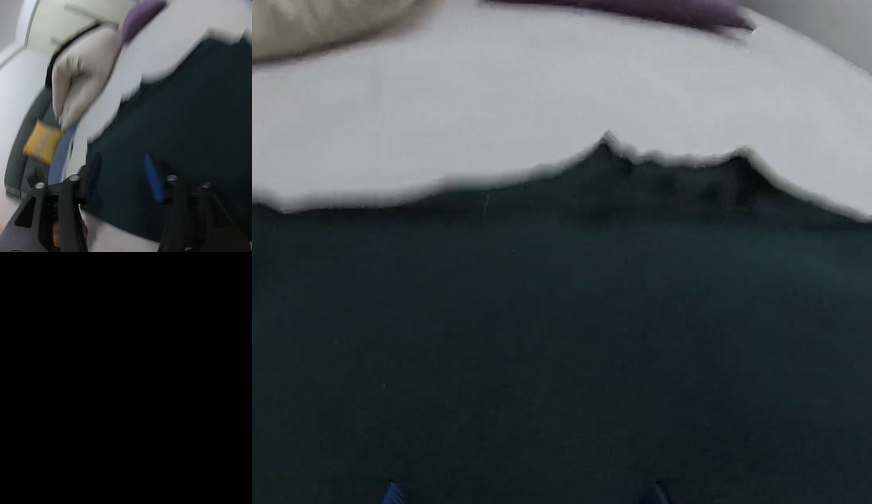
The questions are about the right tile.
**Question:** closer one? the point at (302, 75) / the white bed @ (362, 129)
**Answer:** The white bed @ (362, 129)

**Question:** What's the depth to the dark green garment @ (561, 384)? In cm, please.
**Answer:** Approximately 11.2 centimeters

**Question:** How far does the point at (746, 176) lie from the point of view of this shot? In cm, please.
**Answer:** Approximately 22.4 centimeters

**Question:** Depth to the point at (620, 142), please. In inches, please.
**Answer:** Approximately 9.6 inches

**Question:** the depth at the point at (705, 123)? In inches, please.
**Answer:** Approximately 11.3 inches

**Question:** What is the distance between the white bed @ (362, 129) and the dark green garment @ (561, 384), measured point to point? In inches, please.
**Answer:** Approximately 7.2 inches

